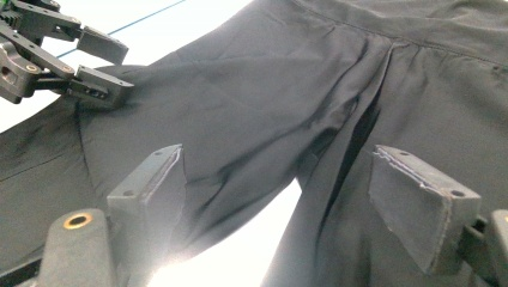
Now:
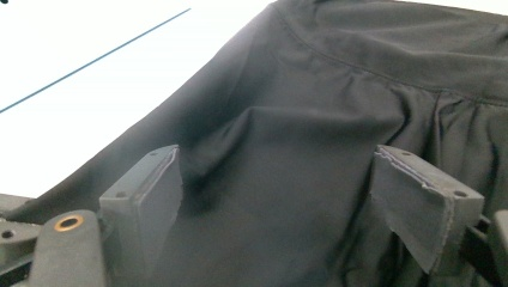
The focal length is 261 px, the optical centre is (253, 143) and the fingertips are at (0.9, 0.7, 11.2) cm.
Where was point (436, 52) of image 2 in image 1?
[397, 14]
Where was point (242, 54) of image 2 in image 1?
[250, 15]
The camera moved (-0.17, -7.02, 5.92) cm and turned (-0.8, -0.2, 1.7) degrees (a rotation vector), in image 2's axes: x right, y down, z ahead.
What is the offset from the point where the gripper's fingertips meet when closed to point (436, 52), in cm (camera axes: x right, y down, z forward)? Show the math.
In image 1: (397, 14)
Lens distortion: small
Without the rotation = (397, 14) rotated by (0.8, 0.2, -1.7) degrees = (395, 5)
Parallax in y = 5 - 52 = -47 px
Pixels from centre = 5 - 143 = -138 px
Depth = (focal length * move down - pixels from centre * move ahead) / parallax = (261 * (-7.02) - (-138) * 5.92) / (-47) = (-1832.22 - (-816.96)) / (-47) = -1015.26 / (-47) = 21.6 cm
Right of the camera ~ 15.3 cm
Down from the camera ~ -7.6 cm
Offset = (right, down, depth) - fingertips = (15.3, -7.6, 21.6) - (0.9, 0.7, 11.2) = (14.4, -8.3, 10.4) cm
If I closed now, would that point be between the fingertips? no
